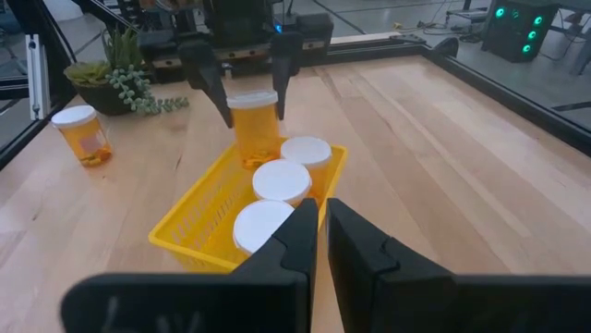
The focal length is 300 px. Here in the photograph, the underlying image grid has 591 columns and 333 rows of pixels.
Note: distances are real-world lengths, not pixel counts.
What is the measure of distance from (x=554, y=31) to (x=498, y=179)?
3.857 meters

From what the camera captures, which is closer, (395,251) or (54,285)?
(395,251)

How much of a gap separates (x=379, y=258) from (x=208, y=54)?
265 mm

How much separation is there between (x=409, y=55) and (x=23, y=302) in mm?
724

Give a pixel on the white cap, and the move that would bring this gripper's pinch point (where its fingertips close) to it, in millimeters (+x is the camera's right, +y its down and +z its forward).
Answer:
[251, 98], offset (-51, -81, 160)

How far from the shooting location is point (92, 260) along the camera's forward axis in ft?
0.869

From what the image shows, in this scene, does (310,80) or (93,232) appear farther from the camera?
(310,80)

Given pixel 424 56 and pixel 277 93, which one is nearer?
pixel 277 93

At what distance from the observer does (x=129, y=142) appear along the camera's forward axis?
41.9 centimetres

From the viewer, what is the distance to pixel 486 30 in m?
3.244

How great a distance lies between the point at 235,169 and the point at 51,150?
302mm

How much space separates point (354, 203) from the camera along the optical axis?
310mm

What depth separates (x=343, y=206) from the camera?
3.76 inches

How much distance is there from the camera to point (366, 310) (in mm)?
67

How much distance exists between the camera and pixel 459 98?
492 millimetres

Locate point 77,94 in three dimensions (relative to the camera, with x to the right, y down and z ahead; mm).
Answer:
(-416, -138, 563)

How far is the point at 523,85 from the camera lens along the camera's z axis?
2.586m

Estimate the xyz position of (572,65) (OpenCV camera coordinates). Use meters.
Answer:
(2.618, -0.970, 2.818)
